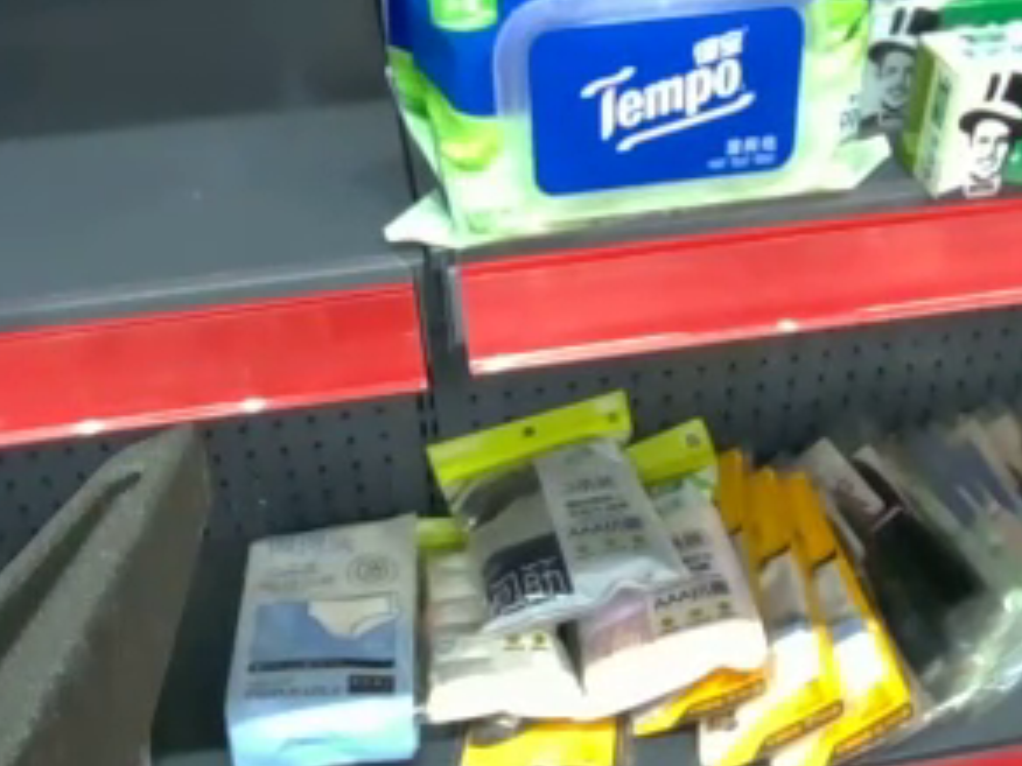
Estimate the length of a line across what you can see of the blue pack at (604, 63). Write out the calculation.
Real size ~ 16.6 cm
Edges: (391, 76), (863, 49)
Apparent size = sqrt((863 - 391)**2 + (76 - 49)**2) = 473 px
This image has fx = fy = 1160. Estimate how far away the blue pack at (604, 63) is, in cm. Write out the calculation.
Distance from the camera = focal length * real size / apparent size = 1160 * 16.6 / 473 = 40.7 cm
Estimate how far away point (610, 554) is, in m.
0.753
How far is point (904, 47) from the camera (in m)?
0.457
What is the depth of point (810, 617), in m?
0.799
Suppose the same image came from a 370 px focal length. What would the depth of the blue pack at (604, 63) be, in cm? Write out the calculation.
Distance from the camera = focal length * real size / apparent size = 370 * 16.6 / 473 = 13.0 cm
